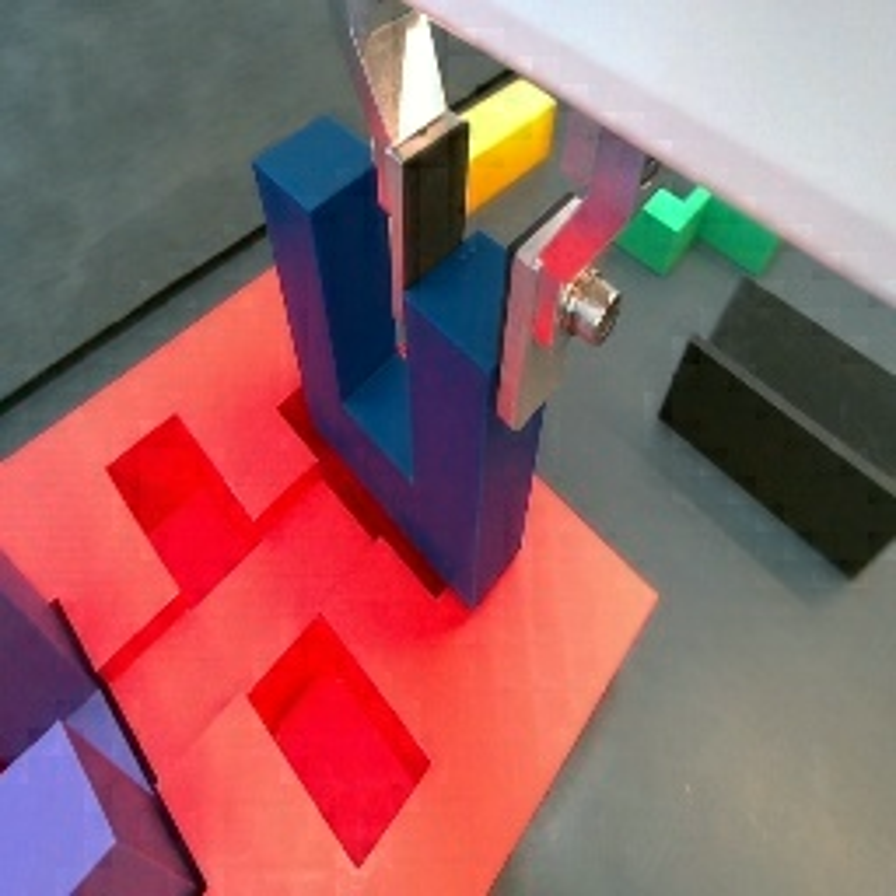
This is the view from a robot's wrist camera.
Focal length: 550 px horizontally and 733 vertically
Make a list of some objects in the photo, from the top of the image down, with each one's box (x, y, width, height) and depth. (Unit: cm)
- yellow block: [462, 80, 94, 134]; 41.5 cm
- green block: [616, 189, 94, 84]; 37.6 cm
- green block: [700, 196, 80, 80]; 40.3 cm
- red board with slots: [0, 273, 654, 623]; 23.6 cm
- purple block: [0, 724, 200, 172]; 12.5 cm

